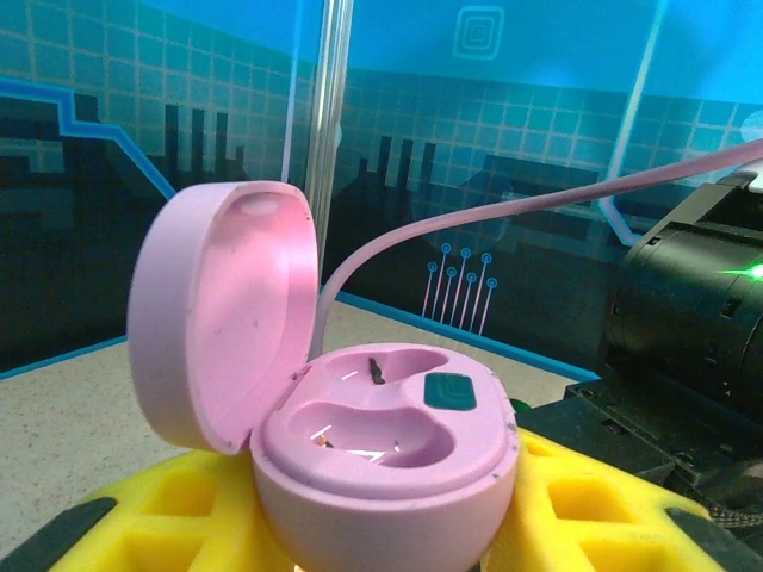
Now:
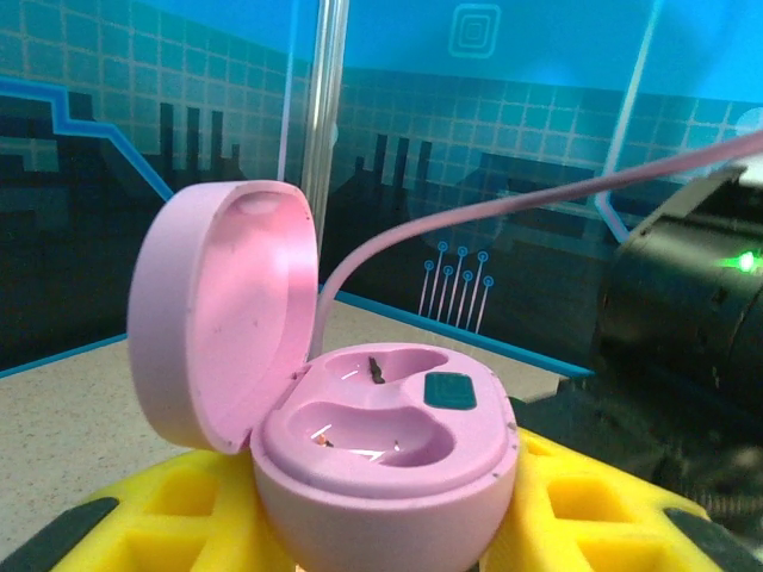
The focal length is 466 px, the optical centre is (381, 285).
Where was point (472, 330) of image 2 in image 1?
[476, 332]
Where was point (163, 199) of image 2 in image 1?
[166, 200]
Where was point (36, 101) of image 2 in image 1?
[42, 103]
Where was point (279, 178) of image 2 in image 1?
[283, 179]
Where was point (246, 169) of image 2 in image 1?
[250, 171]
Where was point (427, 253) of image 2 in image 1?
[430, 254]
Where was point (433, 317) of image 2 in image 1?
[436, 319]
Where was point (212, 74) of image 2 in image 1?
[217, 76]
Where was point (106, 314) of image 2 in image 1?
[109, 314]
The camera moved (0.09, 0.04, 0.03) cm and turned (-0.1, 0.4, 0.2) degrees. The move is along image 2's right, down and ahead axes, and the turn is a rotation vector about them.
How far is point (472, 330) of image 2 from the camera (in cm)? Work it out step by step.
Match in image 1: (476, 332)
Lens distortion: small
With the camera's turn undone = (476, 332) rotated by (0.1, -0.4, -0.2) degrees = (473, 331)
Shift in x = 473 - 472 = 1 px, too small to triangulate
Depth by eye: about 81.7 cm
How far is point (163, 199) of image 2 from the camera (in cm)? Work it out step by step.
Match in image 1: (166, 200)
Lens distortion: small
With the camera's turn undone = (166, 200) rotated by (0.1, -0.4, -0.2) degrees = (162, 200)
Shift in x = 162 - 163 = -1 px, too small to triangulate
Depth by eye: about 64.0 cm
